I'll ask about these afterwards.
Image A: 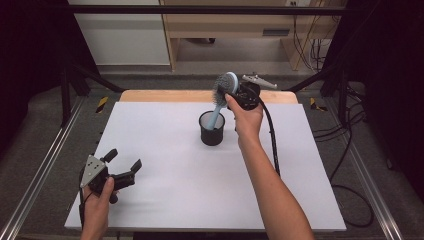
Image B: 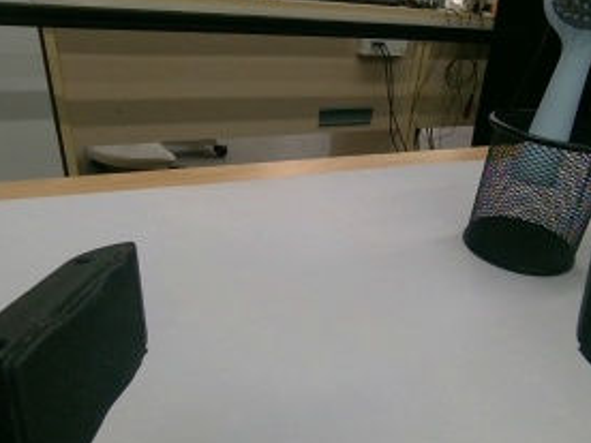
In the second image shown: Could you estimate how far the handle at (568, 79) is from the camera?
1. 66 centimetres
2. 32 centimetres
2
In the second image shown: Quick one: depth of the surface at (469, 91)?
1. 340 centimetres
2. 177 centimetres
2
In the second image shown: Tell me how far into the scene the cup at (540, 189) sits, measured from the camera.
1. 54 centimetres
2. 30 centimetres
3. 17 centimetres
2
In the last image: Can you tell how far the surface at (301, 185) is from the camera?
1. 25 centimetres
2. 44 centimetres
2
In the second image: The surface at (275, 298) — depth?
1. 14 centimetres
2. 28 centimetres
2
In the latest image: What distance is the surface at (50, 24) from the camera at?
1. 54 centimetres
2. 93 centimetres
2
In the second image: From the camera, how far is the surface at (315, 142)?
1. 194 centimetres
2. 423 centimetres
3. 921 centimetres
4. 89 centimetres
1
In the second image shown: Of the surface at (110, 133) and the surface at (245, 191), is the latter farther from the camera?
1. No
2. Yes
1
